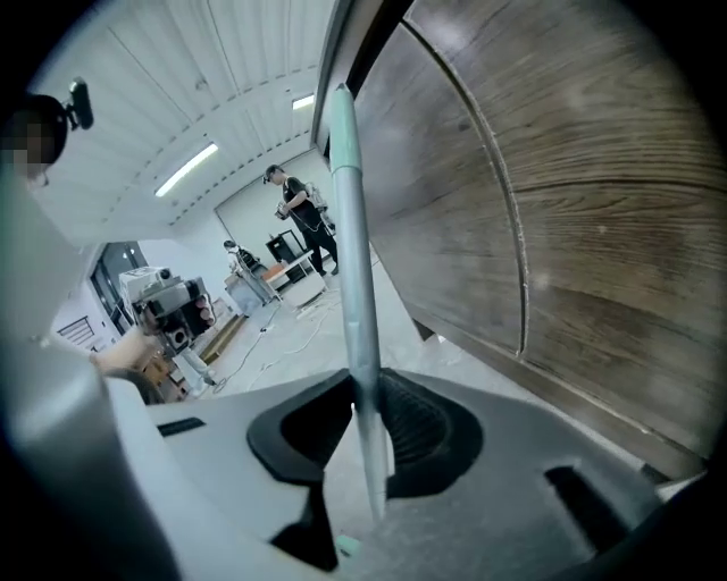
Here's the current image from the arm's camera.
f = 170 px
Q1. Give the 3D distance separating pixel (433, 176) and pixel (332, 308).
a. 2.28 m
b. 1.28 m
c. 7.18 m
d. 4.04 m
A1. b

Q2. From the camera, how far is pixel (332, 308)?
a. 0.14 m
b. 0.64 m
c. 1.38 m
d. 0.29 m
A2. c

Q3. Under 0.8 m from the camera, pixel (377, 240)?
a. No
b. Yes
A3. b

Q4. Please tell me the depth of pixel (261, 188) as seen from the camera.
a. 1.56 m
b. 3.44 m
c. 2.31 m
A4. b

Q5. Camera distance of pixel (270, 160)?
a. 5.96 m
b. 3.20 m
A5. b

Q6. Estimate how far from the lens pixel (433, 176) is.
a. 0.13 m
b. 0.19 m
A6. b

